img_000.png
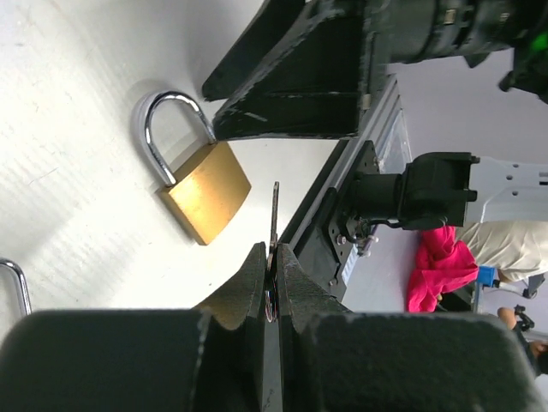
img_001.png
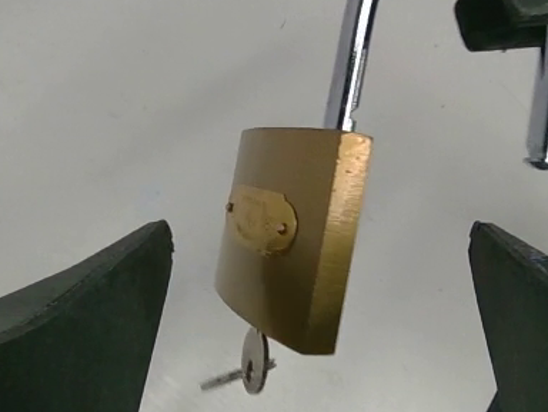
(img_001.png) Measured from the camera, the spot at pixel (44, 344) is 9 cm away.
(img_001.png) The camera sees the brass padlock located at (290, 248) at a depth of 13 cm.
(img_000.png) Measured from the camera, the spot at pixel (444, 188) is 37 cm away.
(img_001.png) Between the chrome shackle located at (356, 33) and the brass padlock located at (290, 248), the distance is 5 cm.
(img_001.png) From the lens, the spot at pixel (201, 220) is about 42 cm away.
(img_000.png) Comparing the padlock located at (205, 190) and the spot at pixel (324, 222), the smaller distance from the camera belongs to the padlock located at (205, 190).
